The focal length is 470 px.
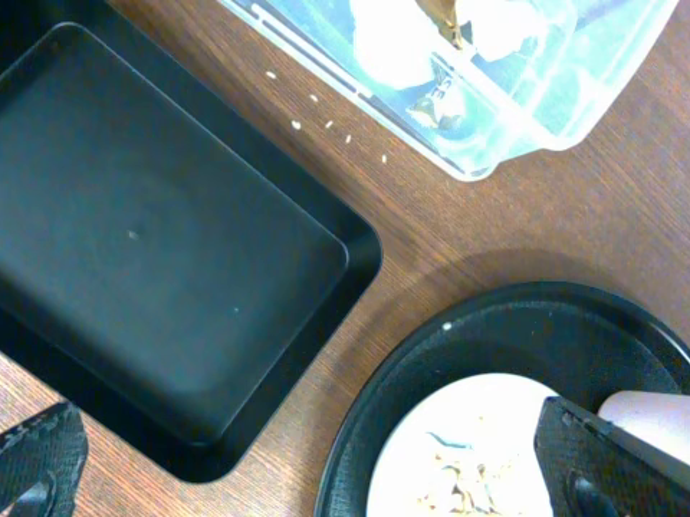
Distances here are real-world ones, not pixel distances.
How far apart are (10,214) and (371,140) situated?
0.246 m

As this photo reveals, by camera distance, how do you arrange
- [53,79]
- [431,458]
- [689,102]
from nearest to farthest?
[53,79] < [431,458] < [689,102]

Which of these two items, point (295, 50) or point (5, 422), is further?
point (295, 50)

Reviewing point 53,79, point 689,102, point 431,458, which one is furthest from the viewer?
point 689,102

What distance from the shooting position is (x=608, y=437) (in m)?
0.077

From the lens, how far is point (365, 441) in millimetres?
320

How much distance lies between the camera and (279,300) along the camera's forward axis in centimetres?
31.8

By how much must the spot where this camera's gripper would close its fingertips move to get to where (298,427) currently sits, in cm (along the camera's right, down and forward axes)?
(-2.5, 8.1, 22.1)

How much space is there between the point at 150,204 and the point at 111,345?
0.307 feet

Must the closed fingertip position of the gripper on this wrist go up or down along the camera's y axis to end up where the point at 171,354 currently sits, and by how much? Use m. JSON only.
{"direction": "down", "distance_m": 0.028}

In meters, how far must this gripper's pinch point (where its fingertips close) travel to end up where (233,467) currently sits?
0.208

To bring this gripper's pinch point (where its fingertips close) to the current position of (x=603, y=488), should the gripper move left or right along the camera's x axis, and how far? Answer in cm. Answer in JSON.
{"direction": "right", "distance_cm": 5.0}

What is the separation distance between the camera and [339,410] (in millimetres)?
325

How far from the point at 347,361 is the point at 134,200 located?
0.180 metres

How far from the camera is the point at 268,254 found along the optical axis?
0.319 metres

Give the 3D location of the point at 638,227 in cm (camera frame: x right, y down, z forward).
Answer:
(25.3, -2.7, 41.7)

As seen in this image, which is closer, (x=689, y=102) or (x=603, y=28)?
(x=603, y=28)

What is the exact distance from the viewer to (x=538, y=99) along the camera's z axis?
380 mm

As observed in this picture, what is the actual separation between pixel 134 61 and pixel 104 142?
59mm

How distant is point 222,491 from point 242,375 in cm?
7.6

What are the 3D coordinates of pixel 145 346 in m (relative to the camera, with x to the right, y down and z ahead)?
(-0.128, 0.057, 0.291)

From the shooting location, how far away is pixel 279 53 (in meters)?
0.335

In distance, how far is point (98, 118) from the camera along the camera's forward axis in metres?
0.294

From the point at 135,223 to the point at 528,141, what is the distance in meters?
0.249

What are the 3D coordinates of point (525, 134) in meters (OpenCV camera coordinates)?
(0.102, -0.071, 0.273)

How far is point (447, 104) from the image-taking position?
0.334 meters
